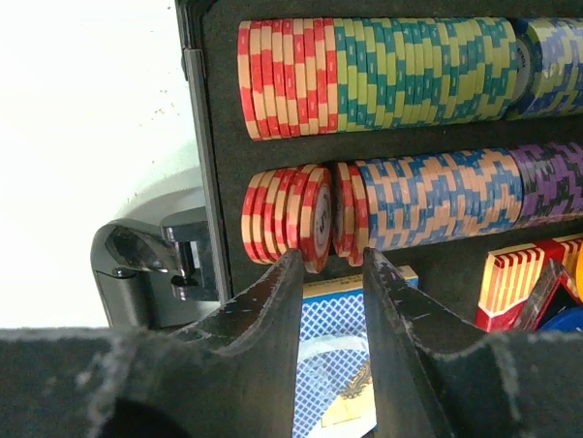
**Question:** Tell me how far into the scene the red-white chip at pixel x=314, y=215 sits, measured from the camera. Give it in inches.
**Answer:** 6 in

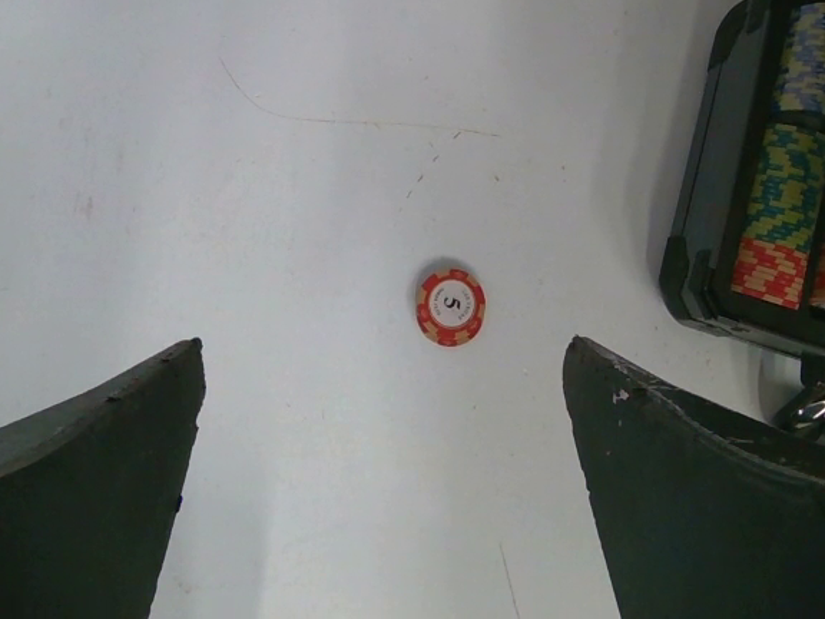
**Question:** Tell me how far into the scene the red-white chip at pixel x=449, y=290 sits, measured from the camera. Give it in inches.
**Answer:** 14 in

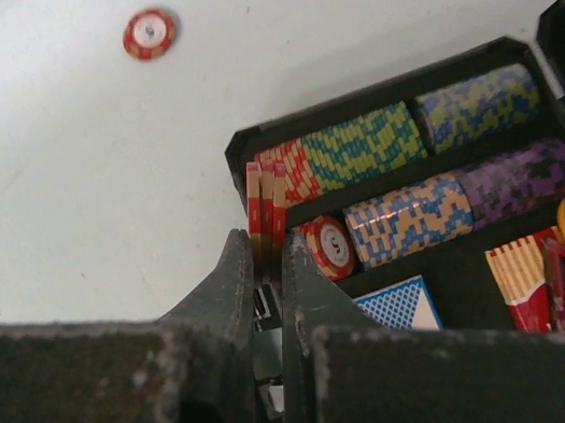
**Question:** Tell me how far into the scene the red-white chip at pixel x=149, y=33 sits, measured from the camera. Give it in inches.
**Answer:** 15 in

